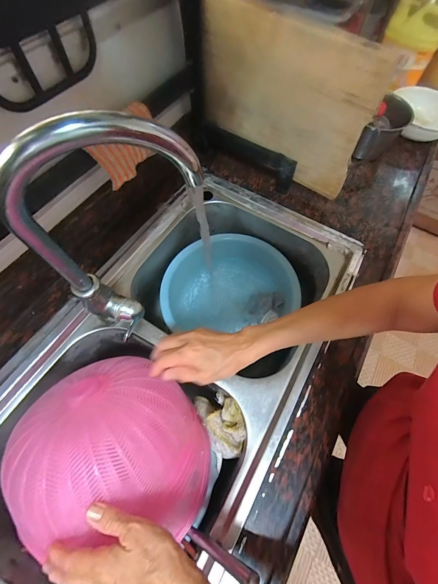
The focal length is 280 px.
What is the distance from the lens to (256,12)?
0.41 meters

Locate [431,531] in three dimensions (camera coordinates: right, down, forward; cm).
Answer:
(18.2, 20.3, 23.0)

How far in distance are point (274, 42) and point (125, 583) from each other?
28.12 inches

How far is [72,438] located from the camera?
34.5 cm

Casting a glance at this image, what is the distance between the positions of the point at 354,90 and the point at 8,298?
66.2 centimetres

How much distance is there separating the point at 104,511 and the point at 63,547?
0.04 meters

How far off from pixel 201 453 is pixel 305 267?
0.44 meters

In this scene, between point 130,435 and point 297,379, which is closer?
point 130,435

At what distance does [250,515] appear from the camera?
0.41 meters

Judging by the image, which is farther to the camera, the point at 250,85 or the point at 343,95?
the point at 250,85

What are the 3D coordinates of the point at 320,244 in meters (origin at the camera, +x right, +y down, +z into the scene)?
(0.235, -0.109, 0.612)

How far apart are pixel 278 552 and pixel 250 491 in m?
0.07

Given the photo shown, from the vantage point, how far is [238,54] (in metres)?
0.48

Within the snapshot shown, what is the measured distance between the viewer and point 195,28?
47.5 cm

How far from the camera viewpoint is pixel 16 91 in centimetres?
37.0

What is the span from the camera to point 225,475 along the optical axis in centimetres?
48.5

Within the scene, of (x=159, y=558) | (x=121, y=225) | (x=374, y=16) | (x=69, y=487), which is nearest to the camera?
(x=159, y=558)

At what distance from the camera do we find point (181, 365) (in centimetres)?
36.1

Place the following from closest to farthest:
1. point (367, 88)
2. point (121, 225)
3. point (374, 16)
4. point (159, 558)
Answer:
point (159, 558)
point (367, 88)
point (121, 225)
point (374, 16)

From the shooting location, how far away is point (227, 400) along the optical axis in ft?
1.60

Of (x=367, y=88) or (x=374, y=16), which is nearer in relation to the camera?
(x=367, y=88)

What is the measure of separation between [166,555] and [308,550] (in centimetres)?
107.9

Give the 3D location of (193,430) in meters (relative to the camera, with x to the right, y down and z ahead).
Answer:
(-0.035, 0.211, 0.439)
